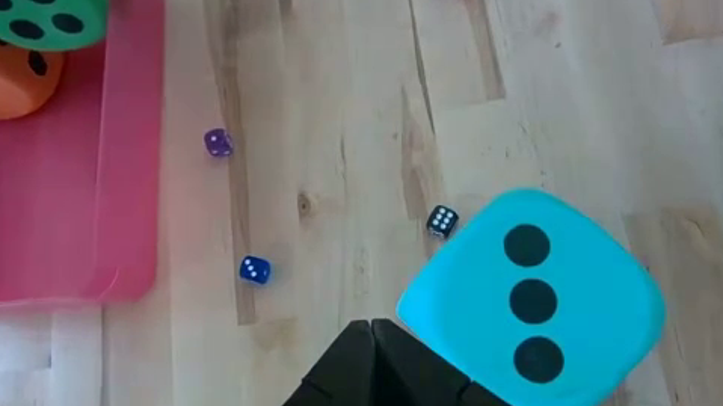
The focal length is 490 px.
[request] Under the convention that brightness falls off with distance from the lens in a depth image, which object shows up more brightly, the teal die @ (532, 305) or the bright green die @ (43, 12)?
[reply] the teal die
[request] After turning the picture upside down, would the teal die @ (532, 305) end up nearer the top edge than the bright green die @ (43, 12)?
[reply] yes
[request] If I want a cropped picture showing the bright green die @ (43, 12) without the teal die @ (532, 305), should I cut from the right or left side?
[reply] right
[request] Which way should the bright green die @ (43, 12) be pushed to move it toward the middle of the photo, right or left?
[reply] right
[request] If the teal die @ (532, 305) were put where the bright green die @ (43, 12) is and the bright green die @ (43, 12) where the teal die @ (532, 305) is, would the bright green die @ (43, 12) be moving away from the camera?
[reply] no
